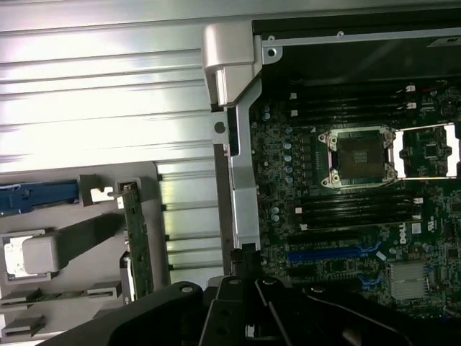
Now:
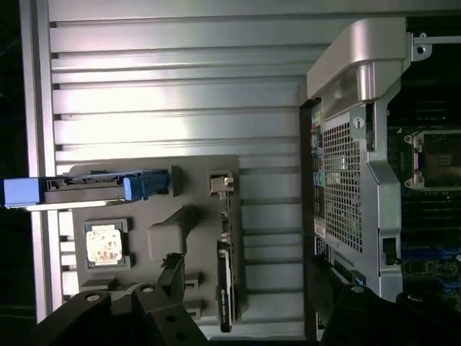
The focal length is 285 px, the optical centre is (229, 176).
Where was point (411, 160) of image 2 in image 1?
[326, 159]
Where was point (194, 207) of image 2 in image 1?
[114, 215]
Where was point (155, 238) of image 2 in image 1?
[29, 251]
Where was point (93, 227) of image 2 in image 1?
[11, 239]
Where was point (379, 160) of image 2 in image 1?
[243, 164]
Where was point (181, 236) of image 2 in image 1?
[56, 247]
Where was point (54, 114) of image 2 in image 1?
out of view
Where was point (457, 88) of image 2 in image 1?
[368, 85]
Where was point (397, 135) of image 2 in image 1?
[311, 134]
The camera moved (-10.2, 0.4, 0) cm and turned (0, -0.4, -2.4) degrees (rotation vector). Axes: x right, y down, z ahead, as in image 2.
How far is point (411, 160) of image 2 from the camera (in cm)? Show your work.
Match in image 1: (326, 159)
Lens distortion: small
With the camera's turn undone = (326, 159) rotated by (0, 0.4, 2.4) degrees = (329, 163)
Disparity in x = 329 - 411 = -82 px
Pixels from centre = 329 - 229 = 100 px
Depth = (focal length * move right - pixels from centre * move ahead) / disparity = (285 * (-10.2) - 100 * 0) / (-82) = (-2907 - 0) / (-82) = -2907 / (-82) = 35.5 cm
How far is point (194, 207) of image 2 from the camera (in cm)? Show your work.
Match in image 1: (114, 215)
Lens distortion: small
With the camera's turn undone = (114, 215) rotated by (0, 0.4, 2.4) degrees = (115, 210)
Disparity in x = 115 - 194 = -79 px
Pixels from centre = 115 - 229 = -114 px
Depth = (focal length * move right - pixels from centre * move ahead) / disparity = (285 * (-10.2) - (-114) * 0) / (-79) = (-2907 - 0) / (-79) = -2907 / (-79) = 36.8 cm
